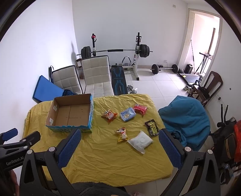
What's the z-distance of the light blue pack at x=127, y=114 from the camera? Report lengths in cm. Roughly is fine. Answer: 61cm
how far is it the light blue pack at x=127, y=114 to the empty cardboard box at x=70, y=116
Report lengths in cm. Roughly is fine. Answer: 42cm
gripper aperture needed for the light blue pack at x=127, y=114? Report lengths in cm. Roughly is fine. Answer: 10cm
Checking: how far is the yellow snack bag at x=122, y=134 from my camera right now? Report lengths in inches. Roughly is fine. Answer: 20in
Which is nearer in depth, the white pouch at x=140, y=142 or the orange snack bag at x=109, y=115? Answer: the white pouch
